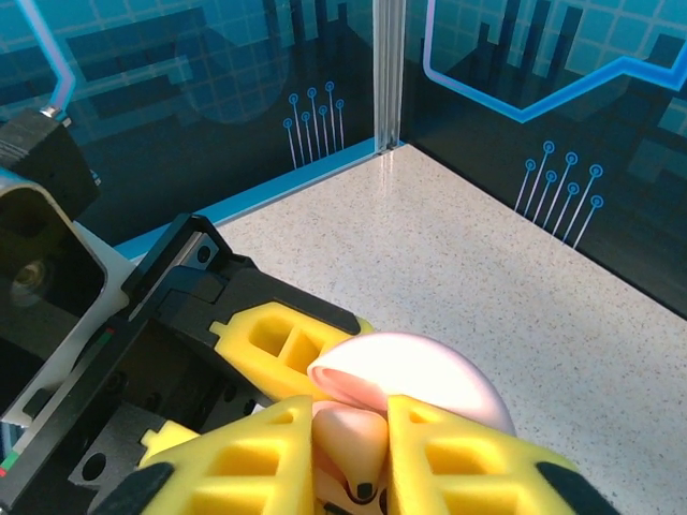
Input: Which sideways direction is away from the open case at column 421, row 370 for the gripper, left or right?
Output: left
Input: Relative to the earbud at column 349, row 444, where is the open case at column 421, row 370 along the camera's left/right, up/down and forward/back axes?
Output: right by 1.5cm, then up by 1.5cm, then forward by 0.1cm
